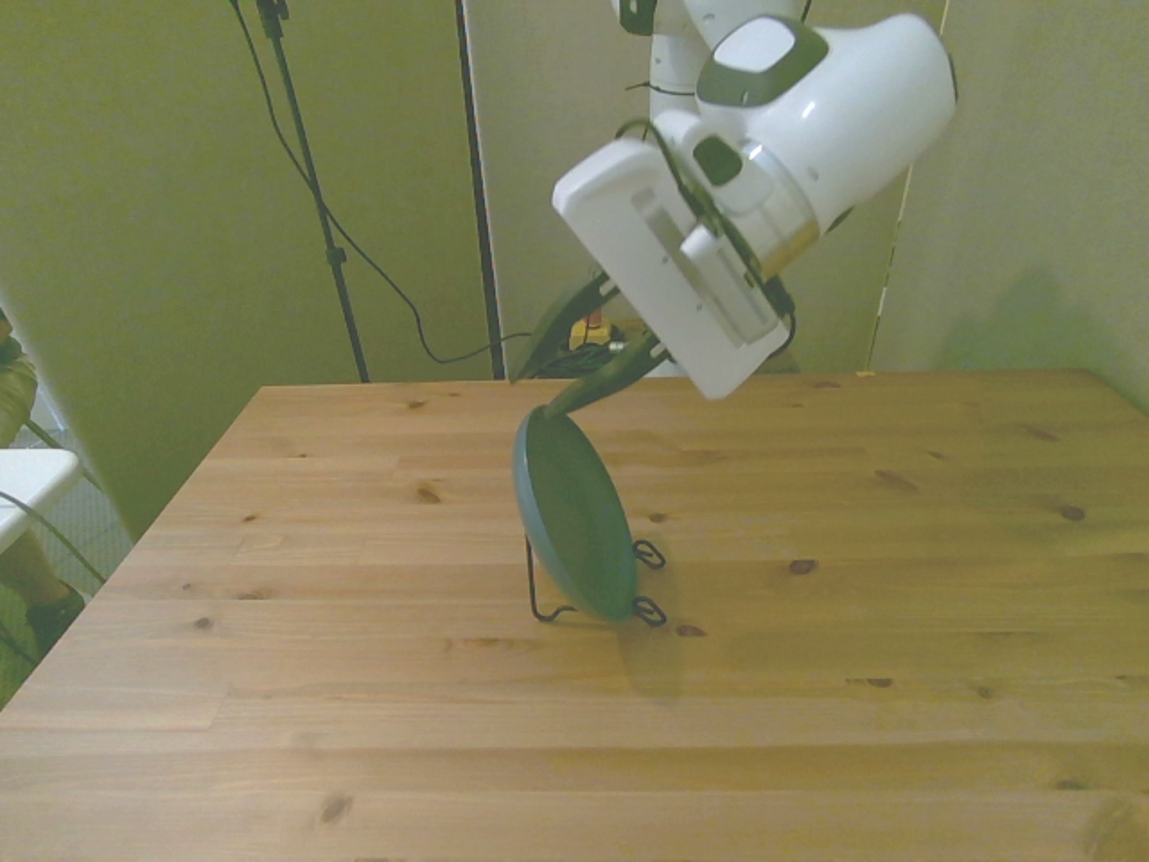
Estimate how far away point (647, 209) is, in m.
0.450
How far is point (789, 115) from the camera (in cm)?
44.8
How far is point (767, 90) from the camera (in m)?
0.462
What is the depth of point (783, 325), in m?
0.531
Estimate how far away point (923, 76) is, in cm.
42.4
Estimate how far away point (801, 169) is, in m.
0.437
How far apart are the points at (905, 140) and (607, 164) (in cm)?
18.7
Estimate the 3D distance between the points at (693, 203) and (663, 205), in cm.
2.0
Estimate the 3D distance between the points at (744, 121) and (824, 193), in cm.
8.4
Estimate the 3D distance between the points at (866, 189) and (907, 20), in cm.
10.3
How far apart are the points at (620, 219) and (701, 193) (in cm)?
5.3
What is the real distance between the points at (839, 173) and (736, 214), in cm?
6.9
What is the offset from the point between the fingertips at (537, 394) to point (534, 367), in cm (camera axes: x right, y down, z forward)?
-0.1, -1.8, -2.4
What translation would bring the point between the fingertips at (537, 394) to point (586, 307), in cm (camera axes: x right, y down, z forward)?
3.5, -5.7, -3.7
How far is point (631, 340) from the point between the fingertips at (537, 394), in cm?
7.9
